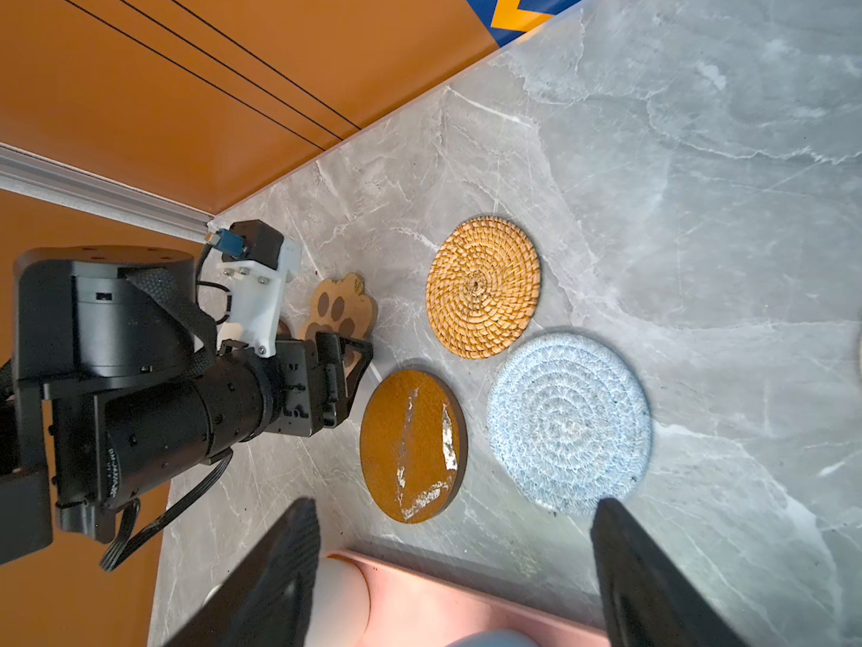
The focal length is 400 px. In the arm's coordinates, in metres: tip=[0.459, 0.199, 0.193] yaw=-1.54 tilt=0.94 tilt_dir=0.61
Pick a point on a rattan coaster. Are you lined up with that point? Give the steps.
Rattan coaster: pixel (484, 280)
Going straight down, the gripper lands at: (638, 455)
Gap right in the picture ≈ -0.100 m
Gap up in the picture ≈ 0.116 m
Picture right, in the arm's axes = (cos(yaw), sin(yaw)) = (cos(-1.54), sin(-1.54)) = (0.031, -1.000)
Picture up, in the arm's axes = (-sin(yaw), cos(yaw)) = (1.000, 0.031)
Move = gap right × picture right + gap up × picture up = -0.100 × (0.031, -1.000) + 0.116 × (1.000, 0.031) = (0.113, 0.104) m
Target = tip + move = (0.459, 0.199) + (0.113, 0.104) = (0.572, 0.303) m
Distance to move = √(0.113² + 0.104²) = 0.154 m
Lined up (within 0.02 m)? 0.154 ≥ 0.02, so no
